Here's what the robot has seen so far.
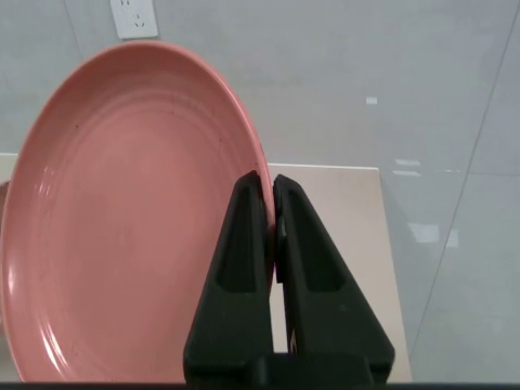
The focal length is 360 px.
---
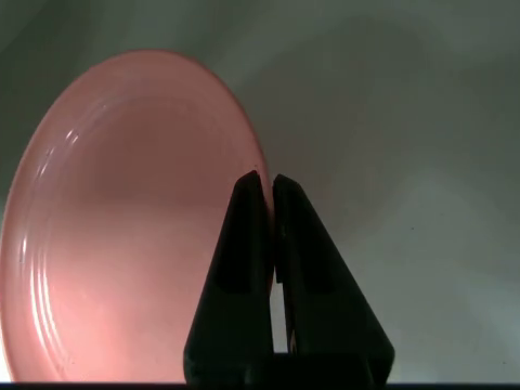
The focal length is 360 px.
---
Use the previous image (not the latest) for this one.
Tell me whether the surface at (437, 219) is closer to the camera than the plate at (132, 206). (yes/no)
no

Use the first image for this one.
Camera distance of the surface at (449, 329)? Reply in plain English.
The depth is 0.946 m.

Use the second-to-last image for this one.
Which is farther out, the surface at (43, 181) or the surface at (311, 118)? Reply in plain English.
The surface at (311, 118), I'd say.

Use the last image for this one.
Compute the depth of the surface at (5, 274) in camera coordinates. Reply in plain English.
Maybe 0.171 m.

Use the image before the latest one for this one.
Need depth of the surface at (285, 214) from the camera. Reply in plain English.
The surface at (285, 214) sits about 0.102 m away.

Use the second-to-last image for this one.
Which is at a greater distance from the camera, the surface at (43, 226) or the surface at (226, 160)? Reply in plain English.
Farther: the surface at (43, 226)

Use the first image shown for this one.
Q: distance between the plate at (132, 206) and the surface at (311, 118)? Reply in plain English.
0.586 m

